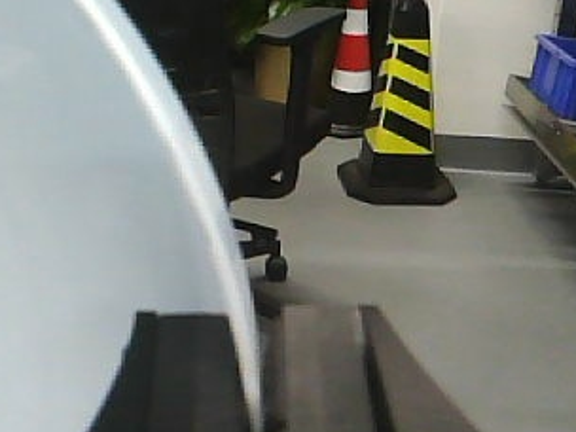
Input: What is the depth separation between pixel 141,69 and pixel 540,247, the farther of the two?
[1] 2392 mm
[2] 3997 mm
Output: 1
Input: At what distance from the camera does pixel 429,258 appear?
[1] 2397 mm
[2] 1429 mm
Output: 1
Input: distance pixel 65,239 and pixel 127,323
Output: 14 mm
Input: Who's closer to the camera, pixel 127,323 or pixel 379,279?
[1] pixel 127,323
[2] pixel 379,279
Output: 1
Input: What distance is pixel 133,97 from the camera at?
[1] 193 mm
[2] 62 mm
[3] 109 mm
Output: 3
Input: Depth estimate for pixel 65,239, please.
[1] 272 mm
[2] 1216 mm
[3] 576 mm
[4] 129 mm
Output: 4
